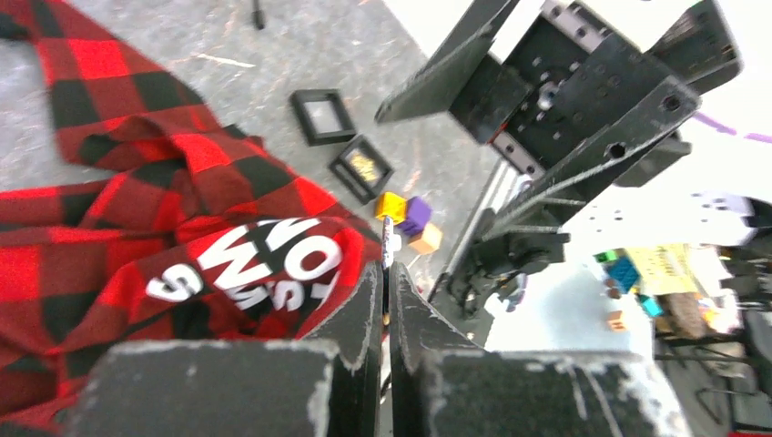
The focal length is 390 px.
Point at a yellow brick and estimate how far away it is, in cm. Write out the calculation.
Location: (392, 204)
Endpoints: (377, 203), (406, 212)
Size in pixels = √((406 − 377)² + (212 − 203)²) = 30 px
Real size ≈ 4.1 cm
Distance from the camera = focal length × real size / size in pixels = 390 × 4.1 / 30 = 53.3 cm
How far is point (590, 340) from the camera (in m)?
0.761
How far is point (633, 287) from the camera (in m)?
0.963
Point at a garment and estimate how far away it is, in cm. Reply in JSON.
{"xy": [148, 259], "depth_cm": 27.4}
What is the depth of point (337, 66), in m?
0.573
